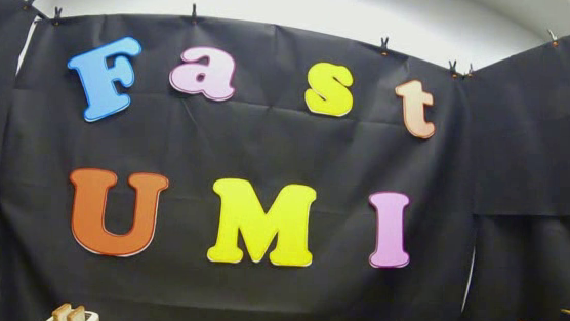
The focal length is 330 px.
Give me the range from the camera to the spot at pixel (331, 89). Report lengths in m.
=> 1.132 m
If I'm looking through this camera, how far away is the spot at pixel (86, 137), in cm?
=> 89.7 cm
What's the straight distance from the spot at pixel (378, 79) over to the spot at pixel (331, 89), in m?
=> 0.217 m
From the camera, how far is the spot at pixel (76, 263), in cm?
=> 77.7 cm
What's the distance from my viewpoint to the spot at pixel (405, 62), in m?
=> 1.253 m
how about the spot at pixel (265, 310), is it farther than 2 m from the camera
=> no
